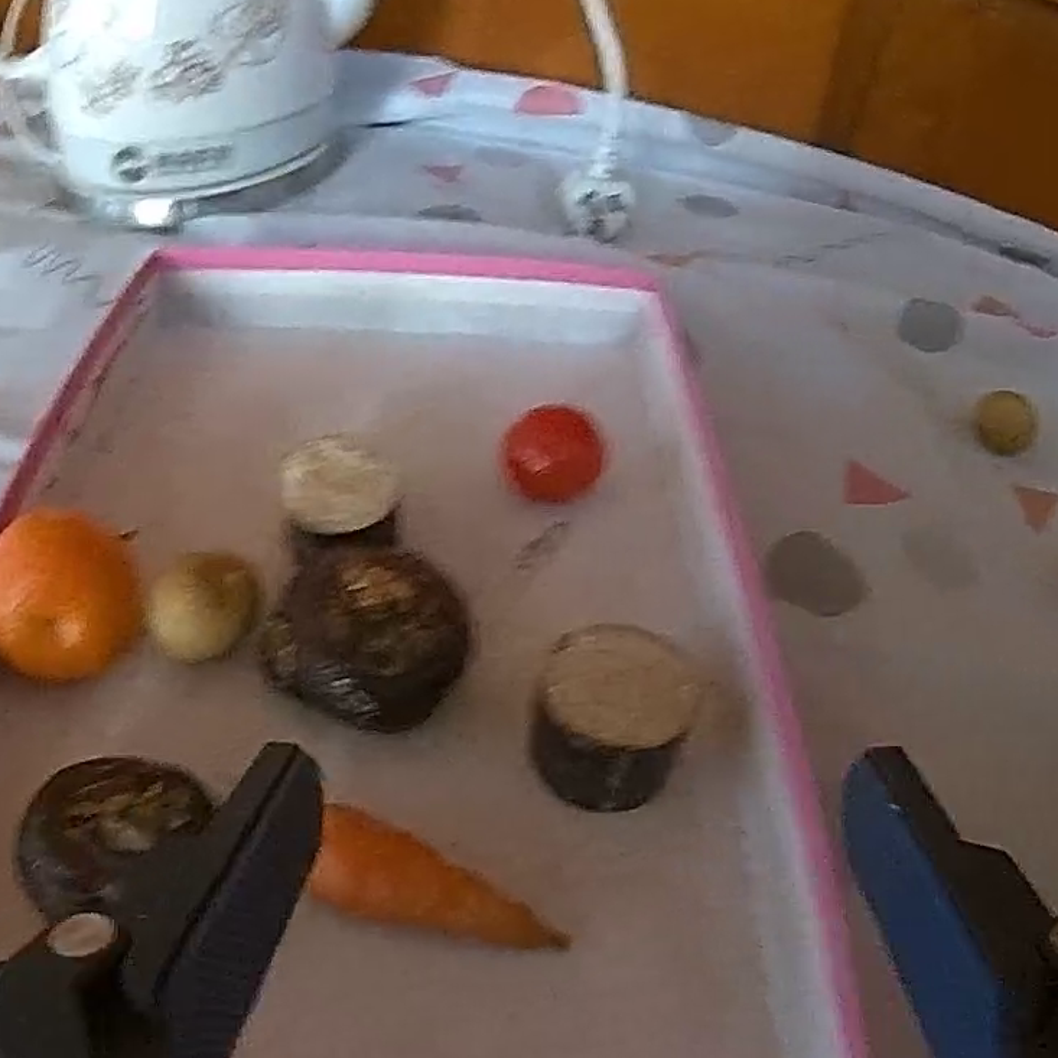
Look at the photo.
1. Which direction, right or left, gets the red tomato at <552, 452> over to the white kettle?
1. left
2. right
1. left
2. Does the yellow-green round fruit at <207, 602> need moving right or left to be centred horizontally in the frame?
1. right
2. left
1. right
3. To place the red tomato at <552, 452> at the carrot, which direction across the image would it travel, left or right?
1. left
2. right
1. left
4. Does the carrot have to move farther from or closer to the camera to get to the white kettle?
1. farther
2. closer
1. farther
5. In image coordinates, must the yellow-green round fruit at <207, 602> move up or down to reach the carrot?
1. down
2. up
1. down
